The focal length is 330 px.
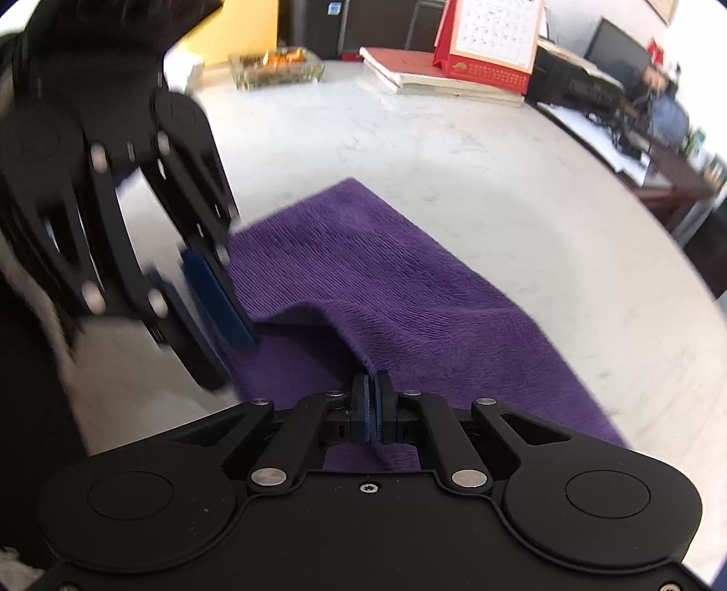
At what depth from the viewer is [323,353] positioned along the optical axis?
16.7 cm

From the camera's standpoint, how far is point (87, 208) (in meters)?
0.092

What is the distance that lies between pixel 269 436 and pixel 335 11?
64.6 cm

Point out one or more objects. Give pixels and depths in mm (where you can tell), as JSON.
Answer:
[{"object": "desk calendar", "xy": [491, 41], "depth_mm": 413}, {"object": "glass dish", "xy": [277, 68]}]

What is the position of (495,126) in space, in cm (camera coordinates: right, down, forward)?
(18.8, -24.8, 42.8)

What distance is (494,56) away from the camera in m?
0.433

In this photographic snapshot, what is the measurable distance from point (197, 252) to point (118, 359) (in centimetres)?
10.1

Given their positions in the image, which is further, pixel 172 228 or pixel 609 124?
pixel 609 124

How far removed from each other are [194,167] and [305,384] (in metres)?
0.119

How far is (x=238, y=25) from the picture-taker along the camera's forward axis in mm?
437

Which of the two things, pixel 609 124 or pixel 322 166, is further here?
pixel 609 124

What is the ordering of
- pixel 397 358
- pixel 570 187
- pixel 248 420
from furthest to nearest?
pixel 570 187, pixel 397 358, pixel 248 420

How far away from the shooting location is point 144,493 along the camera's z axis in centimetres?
4.3

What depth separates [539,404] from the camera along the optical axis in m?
0.157

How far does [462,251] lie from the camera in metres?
0.255

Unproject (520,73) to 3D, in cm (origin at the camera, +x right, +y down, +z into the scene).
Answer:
(26.8, -38.9, 45.7)

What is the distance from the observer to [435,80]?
0.441 metres

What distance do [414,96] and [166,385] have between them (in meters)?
0.491
